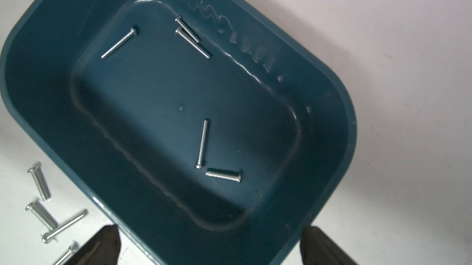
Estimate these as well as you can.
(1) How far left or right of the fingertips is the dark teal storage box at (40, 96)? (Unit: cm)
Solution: Left 14.0 cm
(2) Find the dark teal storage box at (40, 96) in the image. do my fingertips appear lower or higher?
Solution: Lower
